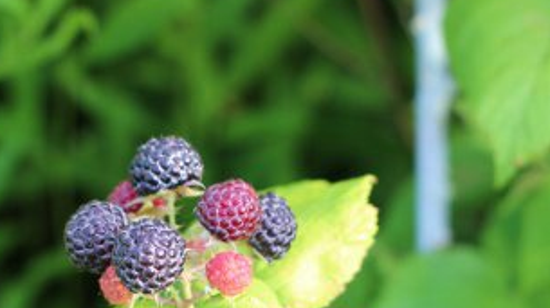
<question>How distant is the blackberry located at [165, 164] from the ripe black berry located at [148, 256]?</question>
<answer>3.2 cm</answer>
<question>What's the biggest dimension of the cluster of berries located at [155, 235]?</question>
<answer>4.2 cm</answer>
<question>How wide do my fingers need to spread to hold the ripe black berry located at [148, 256]?</question>
<answer>1.3 cm</answer>
<question>I'd like the distance from the camera to the blackberry located at [165, 164].</question>
<answer>38.4 cm</answer>
<question>Please work out how wide the blackberry located at [165, 164] is.</question>
<answer>1.3 cm</answer>
